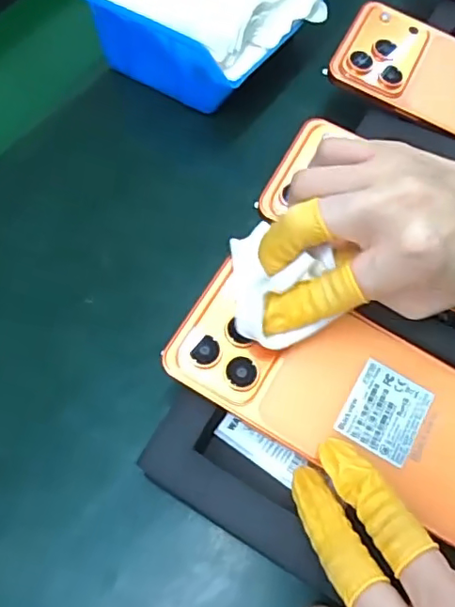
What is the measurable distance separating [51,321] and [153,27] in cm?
19.2

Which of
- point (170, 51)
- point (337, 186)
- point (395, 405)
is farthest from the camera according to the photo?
point (170, 51)

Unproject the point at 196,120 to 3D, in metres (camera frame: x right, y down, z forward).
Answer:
(-0.022, -0.129, 0.389)

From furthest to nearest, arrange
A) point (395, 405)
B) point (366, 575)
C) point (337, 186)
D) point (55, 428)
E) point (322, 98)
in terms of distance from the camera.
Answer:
1. point (322, 98)
2. point (55, 428)
3. point (395, 405)
4. point (337, 186)
5. point (366, 575)

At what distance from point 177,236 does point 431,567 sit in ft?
0.733

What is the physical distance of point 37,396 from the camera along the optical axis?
311mm

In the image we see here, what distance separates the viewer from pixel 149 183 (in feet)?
1.188

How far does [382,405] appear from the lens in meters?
0.265

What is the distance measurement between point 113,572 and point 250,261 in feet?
0.531

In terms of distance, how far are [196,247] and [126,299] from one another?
5.3cm

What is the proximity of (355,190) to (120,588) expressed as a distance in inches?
8.30

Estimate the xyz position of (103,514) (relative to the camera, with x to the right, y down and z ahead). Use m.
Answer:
(-0.060, 0.103, 0.280)

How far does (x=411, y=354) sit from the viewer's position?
0.900 feet

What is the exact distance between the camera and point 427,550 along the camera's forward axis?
0.688ft

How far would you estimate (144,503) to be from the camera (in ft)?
0.922

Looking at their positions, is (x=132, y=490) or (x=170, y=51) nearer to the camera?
(x=132, y=490)

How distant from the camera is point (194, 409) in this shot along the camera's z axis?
27.1 cm

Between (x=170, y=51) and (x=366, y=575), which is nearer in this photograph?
(x=366, y=575)

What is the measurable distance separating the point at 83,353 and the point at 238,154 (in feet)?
0.548

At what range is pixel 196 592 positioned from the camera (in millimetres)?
263

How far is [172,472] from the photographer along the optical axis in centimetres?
25.8

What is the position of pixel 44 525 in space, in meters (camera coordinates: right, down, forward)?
(-0.089, 0.108, 0.282)

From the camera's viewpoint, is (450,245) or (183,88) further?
(183,88)
